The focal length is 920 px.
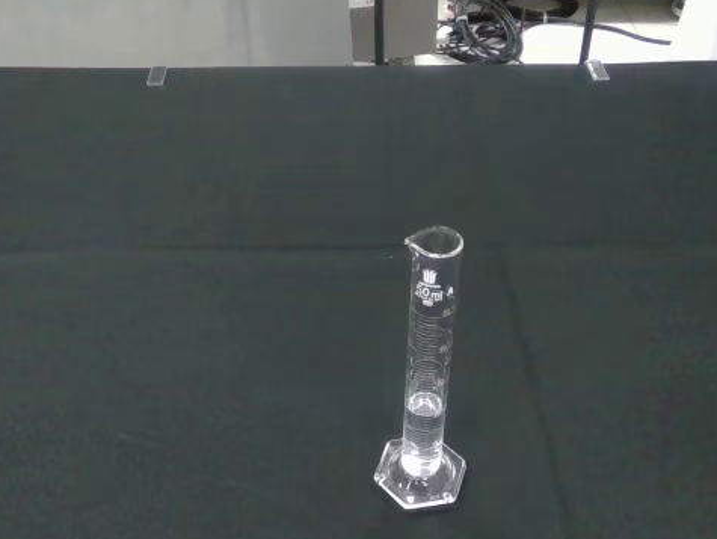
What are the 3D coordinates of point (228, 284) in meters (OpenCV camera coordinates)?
(-0.108, 0.013, 0.768)

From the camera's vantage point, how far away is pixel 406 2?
2325 millimetres

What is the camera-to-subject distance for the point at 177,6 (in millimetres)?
2054

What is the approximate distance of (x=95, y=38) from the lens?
206.4 cm

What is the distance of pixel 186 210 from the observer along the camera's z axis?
84.8 centimetres

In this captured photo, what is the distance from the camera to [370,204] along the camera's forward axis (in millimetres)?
859

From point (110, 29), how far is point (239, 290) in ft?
4.835

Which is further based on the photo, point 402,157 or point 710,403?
point 402,157

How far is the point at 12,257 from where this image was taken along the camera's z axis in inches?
31.23

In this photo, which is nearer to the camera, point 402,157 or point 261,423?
point 261,423

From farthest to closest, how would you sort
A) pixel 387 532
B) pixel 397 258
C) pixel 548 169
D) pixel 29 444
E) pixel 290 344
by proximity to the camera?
pixel 548 169 → pixel 397 258 → pixel 290 344 → pixel 29 444 → pixel 387 532

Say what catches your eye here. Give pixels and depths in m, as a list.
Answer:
- cylinder (430, 369): 0.540 m

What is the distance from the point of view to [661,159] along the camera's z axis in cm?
92.5

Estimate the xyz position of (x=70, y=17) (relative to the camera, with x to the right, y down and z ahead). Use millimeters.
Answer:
(-623, -546, 2022)

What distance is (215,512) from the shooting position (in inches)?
23.37

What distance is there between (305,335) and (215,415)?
10.3 centimetres

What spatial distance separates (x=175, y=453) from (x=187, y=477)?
0.076 ft

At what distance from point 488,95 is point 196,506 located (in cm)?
59.9
